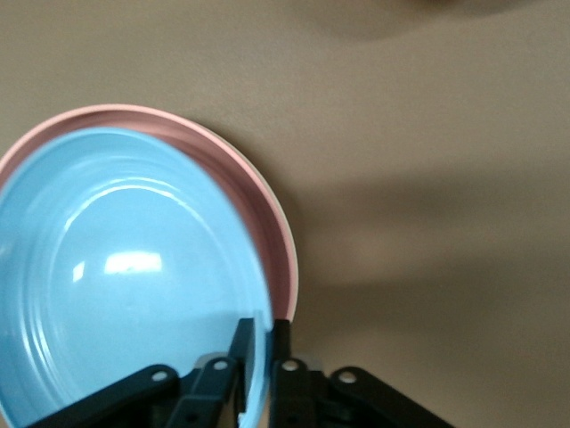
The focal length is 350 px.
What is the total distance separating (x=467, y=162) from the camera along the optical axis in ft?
0.66

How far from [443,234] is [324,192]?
0.254 feet

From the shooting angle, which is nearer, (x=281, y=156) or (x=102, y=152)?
(x=102, y=152)

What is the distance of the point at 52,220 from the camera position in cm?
16.7

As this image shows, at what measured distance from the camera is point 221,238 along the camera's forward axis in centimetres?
15.5

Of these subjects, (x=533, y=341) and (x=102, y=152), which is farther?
(x=533, y=341)

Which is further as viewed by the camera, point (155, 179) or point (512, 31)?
point (512, 31)

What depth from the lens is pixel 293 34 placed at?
0.20 m

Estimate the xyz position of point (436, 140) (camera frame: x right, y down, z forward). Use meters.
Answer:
(0.088, -0.044, 0.202)

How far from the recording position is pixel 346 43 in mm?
199

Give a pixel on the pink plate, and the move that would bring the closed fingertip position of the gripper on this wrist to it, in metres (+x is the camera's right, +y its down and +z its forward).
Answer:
(259, 187), offset (-0.002, -0.073, -0.001)

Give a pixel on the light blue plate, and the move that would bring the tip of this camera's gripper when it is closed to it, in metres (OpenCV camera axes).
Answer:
(117, 285), offset (-0.073, -0.025, 0.006)

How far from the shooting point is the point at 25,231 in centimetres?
16.5

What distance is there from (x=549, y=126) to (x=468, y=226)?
0.231ft

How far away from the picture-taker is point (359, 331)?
0.23 meters

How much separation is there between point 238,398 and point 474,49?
0.697ft

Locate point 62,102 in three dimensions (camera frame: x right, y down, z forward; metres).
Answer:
(-0.150, -0.075, 0.227)

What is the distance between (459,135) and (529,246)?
0.259ft

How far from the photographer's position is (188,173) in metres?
0.15
